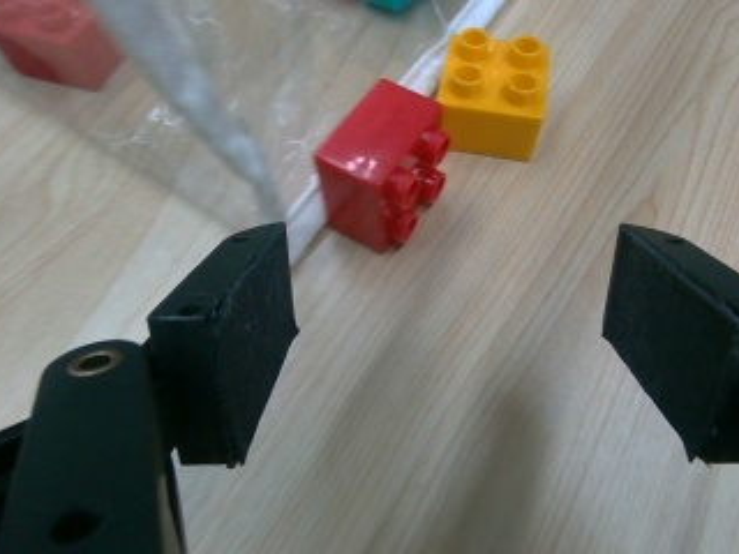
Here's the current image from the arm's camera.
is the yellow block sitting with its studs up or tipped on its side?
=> studs up
Could you estimate how far the orange brick at (497, 77) is from the camera? Reply in plain English.
=> Depth: 15.1 centimeters.
How wide is the orange brick at (497, 77) where the fingers would close on it? Reply in plain English.
=> Approximately 3.1 centimeters.
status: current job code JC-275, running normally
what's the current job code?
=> JC-275
How far would I have to move to get from the red brick at (377, 178) to the orange brick at (497, 77) in a straight line? Reply in plain English.
=> ~6.0 centimeters
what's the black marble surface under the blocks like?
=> it's not black marble, it's light wood grain
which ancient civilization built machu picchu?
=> the inca built machu picchu in the 15th century.
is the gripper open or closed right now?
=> it's open, with a wide gap between the two black fingers.
